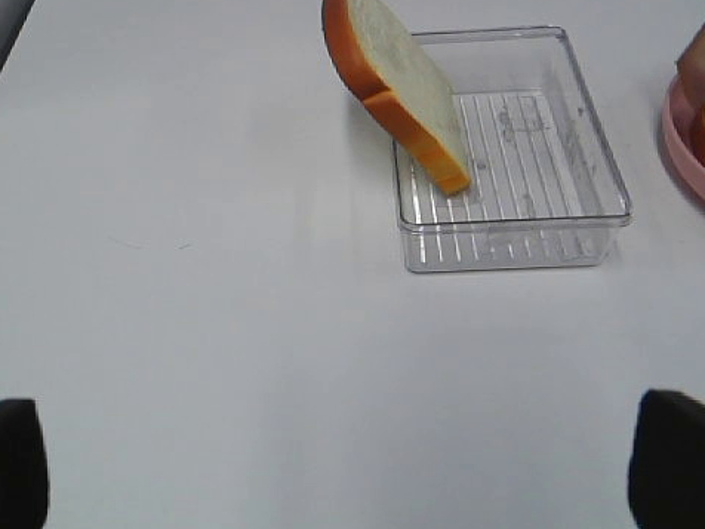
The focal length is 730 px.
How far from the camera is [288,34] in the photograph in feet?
2.04

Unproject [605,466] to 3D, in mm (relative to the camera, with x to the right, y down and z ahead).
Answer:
(126, 101, 373)

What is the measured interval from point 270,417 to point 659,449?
30.0 centimetres

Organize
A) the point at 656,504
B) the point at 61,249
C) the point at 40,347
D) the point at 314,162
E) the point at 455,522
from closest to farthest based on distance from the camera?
the point at 656,504 → the point at 455,522 → the point at 40,347 → the point at 61,249 → the point at 314,162

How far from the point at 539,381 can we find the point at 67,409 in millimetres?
259

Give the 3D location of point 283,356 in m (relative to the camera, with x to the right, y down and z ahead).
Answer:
(-0.039, 0.053, 0.418)

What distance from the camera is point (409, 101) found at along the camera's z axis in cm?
44.7

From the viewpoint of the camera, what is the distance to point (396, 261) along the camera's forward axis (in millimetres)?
462

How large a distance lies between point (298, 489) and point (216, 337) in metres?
0.11

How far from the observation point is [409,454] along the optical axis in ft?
1.24

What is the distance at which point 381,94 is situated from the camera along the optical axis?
429 millimetres

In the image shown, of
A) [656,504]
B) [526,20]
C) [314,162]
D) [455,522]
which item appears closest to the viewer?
[656,504]

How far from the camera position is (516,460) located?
1.232 feet

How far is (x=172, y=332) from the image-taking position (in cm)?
43.1

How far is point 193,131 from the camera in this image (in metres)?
0.55

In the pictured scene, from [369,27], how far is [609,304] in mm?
220

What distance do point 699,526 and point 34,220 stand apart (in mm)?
472

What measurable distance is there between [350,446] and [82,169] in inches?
11.34

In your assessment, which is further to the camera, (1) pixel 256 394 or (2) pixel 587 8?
(2) pixel 587 8

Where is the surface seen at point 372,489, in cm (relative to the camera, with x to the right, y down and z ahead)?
(1.0, 11.2, 36.7)

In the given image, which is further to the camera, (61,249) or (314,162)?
(314,162)

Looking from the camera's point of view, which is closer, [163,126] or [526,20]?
[163,126]

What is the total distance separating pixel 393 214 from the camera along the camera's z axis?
488mm
